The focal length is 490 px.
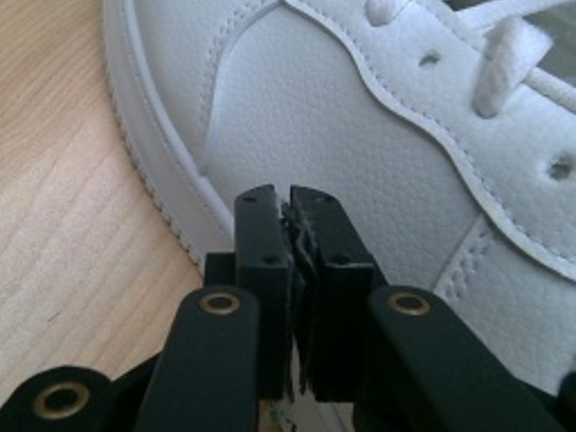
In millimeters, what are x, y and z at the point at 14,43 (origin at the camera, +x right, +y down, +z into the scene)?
(-90, -56, 151)

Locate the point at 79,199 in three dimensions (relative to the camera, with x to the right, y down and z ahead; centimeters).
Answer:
(-6.3, -0.5, 14.1)

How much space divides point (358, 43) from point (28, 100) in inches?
4.01

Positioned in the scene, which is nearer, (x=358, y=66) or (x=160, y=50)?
(x=358, y=66)

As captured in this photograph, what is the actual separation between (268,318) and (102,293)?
0.073m

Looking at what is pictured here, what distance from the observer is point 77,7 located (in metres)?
0.166

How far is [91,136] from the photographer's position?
0.493ft

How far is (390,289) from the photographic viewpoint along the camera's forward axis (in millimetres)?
79

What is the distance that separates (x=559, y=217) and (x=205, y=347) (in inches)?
2.81

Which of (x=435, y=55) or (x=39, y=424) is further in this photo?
(x=435, y=55)

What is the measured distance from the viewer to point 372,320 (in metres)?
0.073

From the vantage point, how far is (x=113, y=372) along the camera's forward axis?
0.127 meters

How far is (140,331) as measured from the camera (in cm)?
13.5

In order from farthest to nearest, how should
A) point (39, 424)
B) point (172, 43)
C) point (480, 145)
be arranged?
point (172, 43) > point (480, 145) > point (39, 424)

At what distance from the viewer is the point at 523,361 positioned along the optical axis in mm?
84

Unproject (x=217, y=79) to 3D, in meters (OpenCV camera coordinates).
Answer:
(-0.020, -0.038, 0.134)

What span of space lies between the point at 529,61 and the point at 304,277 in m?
0.066

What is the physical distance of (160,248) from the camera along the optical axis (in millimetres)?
146

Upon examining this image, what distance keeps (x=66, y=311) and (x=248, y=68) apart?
0.273 ft

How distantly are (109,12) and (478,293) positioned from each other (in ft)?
0.456

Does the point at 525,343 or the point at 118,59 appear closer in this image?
the point at 525,343

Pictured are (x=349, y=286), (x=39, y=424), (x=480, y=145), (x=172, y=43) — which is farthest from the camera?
(x=172, y=43)

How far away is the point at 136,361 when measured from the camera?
13.1 cm
